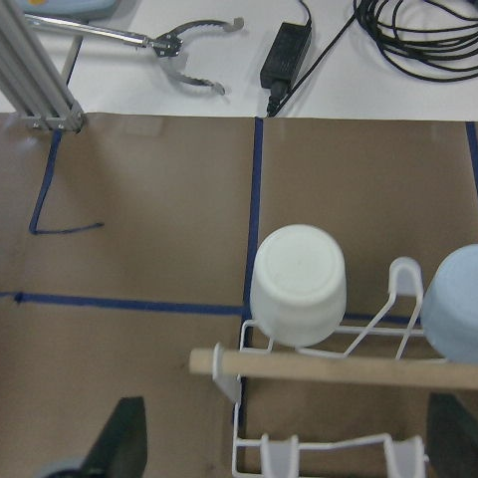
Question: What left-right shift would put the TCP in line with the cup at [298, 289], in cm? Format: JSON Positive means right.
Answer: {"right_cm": 1.8}

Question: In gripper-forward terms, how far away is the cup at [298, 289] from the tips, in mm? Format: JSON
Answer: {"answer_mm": 130}

